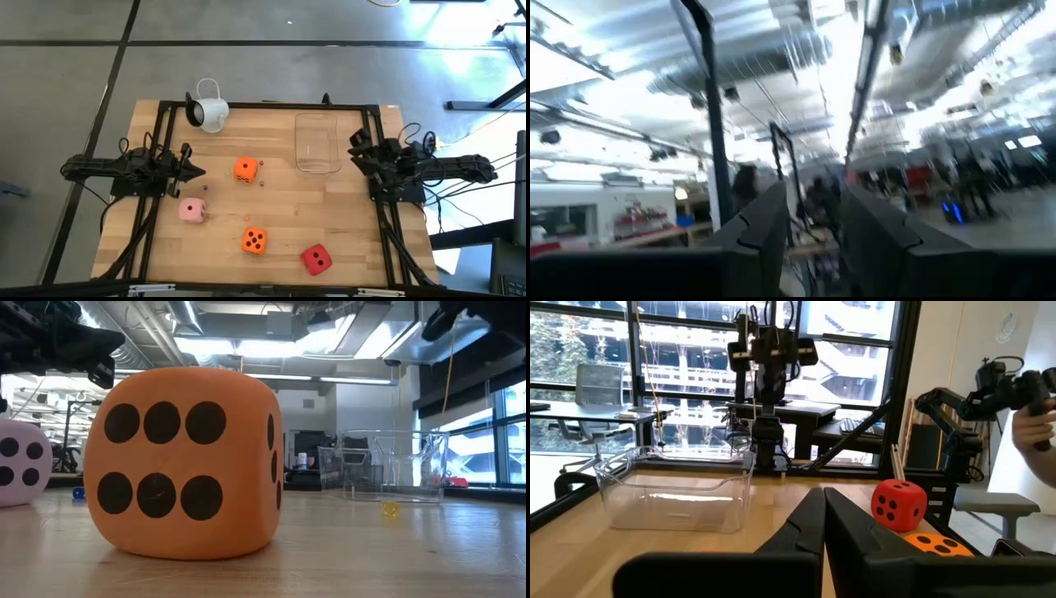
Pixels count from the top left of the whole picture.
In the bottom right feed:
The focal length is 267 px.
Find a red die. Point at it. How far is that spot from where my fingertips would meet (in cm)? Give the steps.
Where the fingertips would meet: at (820, 499), depth ≈ 11.0 cm
Red die: at (898, 504), depth ≈ 50.0 cm
Ahead = object depth − fingertip depth = 50.0 − 11.0 = 39.0 cm
Right of the fingertips ≈ 18.4 cm
Down from the fingertips ≈ 7.8 cm
Total distance = √(ahead² + right² + down²) = √(39.0² + 18.4² + 7.8²) = 43.8 cm
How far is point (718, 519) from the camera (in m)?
0.468
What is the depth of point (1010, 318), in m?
3.084
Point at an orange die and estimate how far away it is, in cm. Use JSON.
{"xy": [932, 542], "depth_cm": 33.6}
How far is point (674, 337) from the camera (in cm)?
295.2
